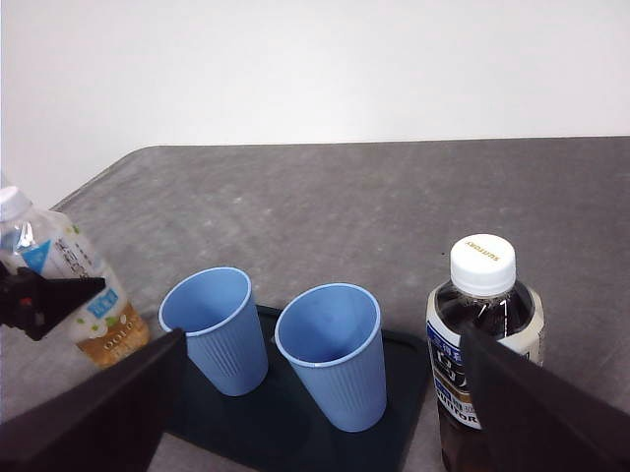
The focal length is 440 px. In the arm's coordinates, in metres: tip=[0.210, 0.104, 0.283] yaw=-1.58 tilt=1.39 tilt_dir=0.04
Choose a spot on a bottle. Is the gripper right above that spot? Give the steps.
Bottle: at (484, 297)
Spot straight below the gripper: below the picture
Error right in the picture ≈ 0.062 m
Error up in the picture ≈ 0.081 m
Picture right, in the arm's axes = (cos(yaw), sin(yaw)) = (cos(-1.58), sin(-1.58)) = (-0.009, -1.000)
Picture up, in the arm's axes = (-sin(yaw), cos(yaw)) = (1.000, -0.009)
Move = error right × picture right + error up × picture up = 0.062 × (-0.009, -1.000) + 0.081 × (1.000, -0.009) = (0.080, -0.063) m
Target = tip + move = (0.210, 0.104) + (0.080, -0.063) = (0.290, 0.041) m
Distance to move = √(0.080² + (-0.063)²) = 0.102 m
Lined up (within 0.02 m)? 0.102 ≥ 0.02, so no
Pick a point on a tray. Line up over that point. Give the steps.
Tray: at (272, 428)
Spot straight below the gripper: below the picture
Error right in the picture ≈ -0.113 m
Error up in the picture ≈ 0.154 m
Picture right, in the arm's axes = (cos(yaw), sin(yaw)) = (cos(-1.58), sin(-1.58)) = (-0.009, -1.000)
Picture up, in the arm's axes = (-sin(yaw), cos(yaw)) = (1.000, -0.009)
Move = error right × picture right + error up × picture up = -0.113 × (-0.009, -1.000) + 0.154 × (1.000, -0.009) = (0.155, 0.112) m
Target = tip + move = (0.210, 0.104) + (0.155, 0.112) = (0.365, 0.216) m
Distance to move = √(0.155² + 0.112²) = 0.191 m
Lined up to begin with (within 0.02 m)? 0.191 ≥ 0.02, so no
